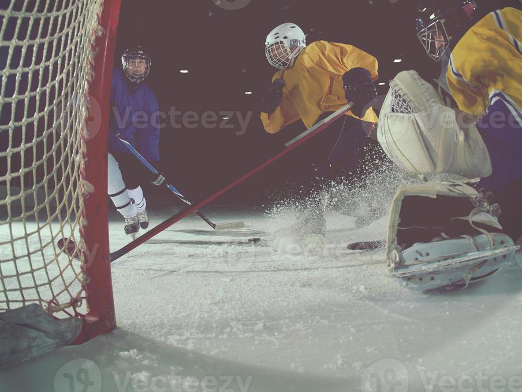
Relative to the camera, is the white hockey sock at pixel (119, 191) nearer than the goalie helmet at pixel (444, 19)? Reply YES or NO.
NO.
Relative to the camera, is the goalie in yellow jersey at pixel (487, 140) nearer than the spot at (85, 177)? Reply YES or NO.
NO.
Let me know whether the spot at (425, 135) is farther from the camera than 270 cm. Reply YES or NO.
NO.
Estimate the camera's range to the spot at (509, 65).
158.4 cm or so.
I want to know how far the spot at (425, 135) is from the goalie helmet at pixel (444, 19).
About 46.7 cm, straight-line.
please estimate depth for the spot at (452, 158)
Depth: 172.2 cm.
